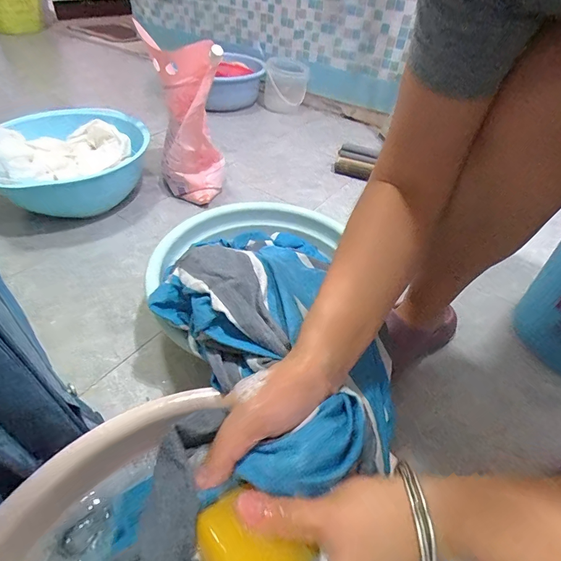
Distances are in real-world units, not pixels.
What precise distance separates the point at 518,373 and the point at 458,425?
0.15 m

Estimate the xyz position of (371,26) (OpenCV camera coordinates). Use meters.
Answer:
(0.283, -0.790, 1.088)

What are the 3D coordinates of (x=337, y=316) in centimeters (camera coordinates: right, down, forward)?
(4.4, 2.8, 27.4)

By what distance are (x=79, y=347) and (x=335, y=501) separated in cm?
49.0

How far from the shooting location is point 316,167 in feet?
3.30

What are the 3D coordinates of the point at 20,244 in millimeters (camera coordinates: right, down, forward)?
(-537, -73, 723)

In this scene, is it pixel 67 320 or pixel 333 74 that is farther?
pixel 333 74

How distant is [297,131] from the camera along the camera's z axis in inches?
46.43

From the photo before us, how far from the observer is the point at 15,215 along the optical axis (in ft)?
2.51

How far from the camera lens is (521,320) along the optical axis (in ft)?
1.95

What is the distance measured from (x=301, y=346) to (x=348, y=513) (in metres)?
0.10

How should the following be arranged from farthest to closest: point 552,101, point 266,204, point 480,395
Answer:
point 266,204 > point 480,395 > point 552,101

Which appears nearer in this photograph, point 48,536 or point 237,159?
point 48,536

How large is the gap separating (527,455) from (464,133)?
44.3 centimetres

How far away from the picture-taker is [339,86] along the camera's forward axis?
125.9 cm

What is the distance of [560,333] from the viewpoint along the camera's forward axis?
0.52m

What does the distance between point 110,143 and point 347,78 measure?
0.84 metres

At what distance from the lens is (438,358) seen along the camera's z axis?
559 millimetres

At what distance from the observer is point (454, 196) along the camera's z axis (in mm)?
337

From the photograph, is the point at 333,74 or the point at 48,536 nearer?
the point at 48,536

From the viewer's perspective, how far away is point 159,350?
0.56 meters

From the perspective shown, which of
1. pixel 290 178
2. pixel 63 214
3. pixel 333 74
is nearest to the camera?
pixel 63 214

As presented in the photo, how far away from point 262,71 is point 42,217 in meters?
0.94
